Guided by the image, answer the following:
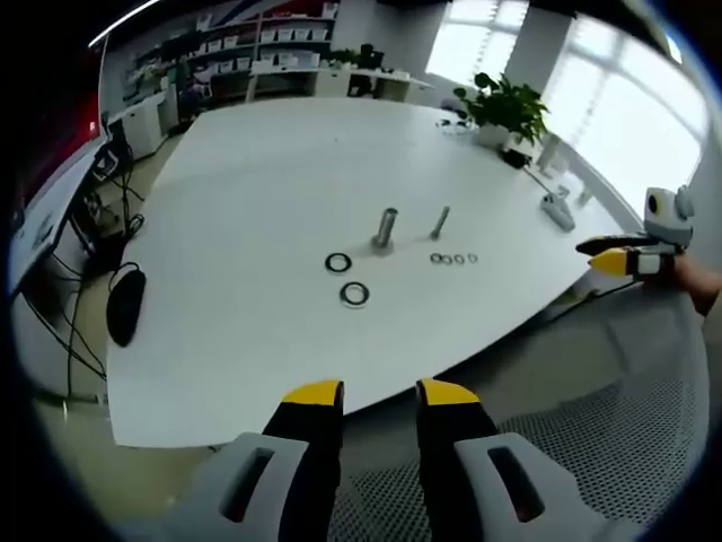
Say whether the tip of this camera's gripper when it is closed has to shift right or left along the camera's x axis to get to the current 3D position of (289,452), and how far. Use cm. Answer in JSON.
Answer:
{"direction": "left", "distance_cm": 2.3}

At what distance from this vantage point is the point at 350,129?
2.048 ft

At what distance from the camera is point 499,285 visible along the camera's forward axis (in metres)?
0.348

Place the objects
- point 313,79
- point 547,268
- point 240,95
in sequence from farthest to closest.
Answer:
1. point 240,95
2. point 313,79
3. point 547,268

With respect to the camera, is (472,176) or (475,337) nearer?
(475,337)

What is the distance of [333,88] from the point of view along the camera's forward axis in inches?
83.52

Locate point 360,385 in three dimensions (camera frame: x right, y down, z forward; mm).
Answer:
(-16, 111, 224)

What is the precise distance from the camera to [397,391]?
22.8 cm

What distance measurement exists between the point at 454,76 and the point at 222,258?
155.85 inches

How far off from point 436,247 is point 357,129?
50.3 centimetres

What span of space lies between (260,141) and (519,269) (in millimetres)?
666

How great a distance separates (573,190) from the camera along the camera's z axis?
96.9 cm

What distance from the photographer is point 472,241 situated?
0.399 m

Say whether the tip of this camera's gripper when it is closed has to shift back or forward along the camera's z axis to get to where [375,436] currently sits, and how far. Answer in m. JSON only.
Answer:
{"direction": "forward", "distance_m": 0.075}

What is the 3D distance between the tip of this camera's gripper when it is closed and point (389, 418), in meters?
0.132

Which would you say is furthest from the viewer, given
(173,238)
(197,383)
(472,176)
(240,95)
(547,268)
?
(240,95)

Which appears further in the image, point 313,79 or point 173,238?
point 313,79

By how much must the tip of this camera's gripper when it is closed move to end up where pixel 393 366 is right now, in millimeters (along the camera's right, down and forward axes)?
(20, 46, 119)

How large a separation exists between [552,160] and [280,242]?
1.266m

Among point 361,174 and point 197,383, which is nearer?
point 197,383

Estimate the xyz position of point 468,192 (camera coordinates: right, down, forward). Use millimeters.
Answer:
(217, -196, 512)

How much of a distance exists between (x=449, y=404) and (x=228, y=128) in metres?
0.857

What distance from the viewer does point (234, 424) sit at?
169 millimetres

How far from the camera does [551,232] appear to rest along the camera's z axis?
51.9cm

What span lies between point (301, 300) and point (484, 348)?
0.235 meters

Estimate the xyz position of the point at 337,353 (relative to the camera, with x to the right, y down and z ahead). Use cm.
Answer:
(-4.1, 8.2, 24.0)

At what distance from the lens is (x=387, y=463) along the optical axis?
0.595 feet
